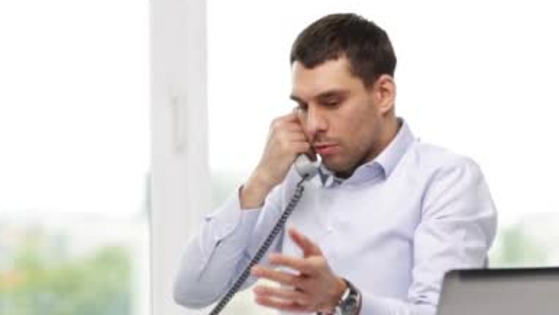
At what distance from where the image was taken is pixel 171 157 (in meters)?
6.10

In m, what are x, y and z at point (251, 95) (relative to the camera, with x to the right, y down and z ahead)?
(-0.08, -0.17, 6.22)

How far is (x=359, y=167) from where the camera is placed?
4.78 metres

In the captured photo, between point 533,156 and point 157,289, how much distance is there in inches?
44.8

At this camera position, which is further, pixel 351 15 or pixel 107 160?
pixel 107 160

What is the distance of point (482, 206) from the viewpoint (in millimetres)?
4684

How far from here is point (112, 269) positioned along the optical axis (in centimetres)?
619

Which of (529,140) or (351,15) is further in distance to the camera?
(529,140)

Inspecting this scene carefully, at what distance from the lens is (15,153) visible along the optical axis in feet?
20.0

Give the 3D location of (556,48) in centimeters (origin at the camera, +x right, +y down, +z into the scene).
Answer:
(78, -30, 651)

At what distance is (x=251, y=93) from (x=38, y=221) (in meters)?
0.66

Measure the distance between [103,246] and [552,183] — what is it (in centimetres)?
128

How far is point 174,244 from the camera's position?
610 cm

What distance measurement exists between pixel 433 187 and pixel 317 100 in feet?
0.96

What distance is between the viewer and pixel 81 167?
6116mm

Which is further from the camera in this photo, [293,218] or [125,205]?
[125,205]

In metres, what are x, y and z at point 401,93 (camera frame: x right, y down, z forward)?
(0.33, -0.17, 6.34)

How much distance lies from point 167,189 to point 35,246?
38cm

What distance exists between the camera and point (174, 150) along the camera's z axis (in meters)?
6.10

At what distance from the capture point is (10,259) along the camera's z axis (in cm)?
613

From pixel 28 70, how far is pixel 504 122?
1.32 metres
